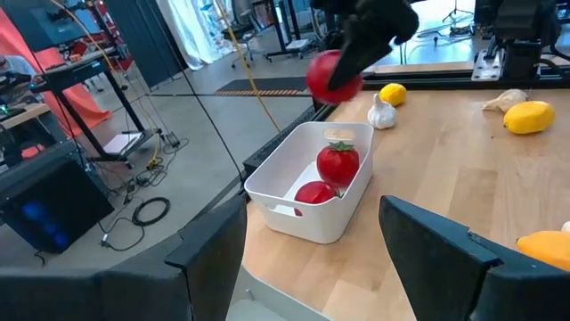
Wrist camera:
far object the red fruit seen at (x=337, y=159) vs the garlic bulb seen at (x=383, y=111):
the garlic bulb
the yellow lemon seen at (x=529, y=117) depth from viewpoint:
44.8 cm
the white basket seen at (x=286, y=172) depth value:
49.6 cm
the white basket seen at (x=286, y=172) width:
15.2 cm
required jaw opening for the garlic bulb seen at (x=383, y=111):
5.3 cm
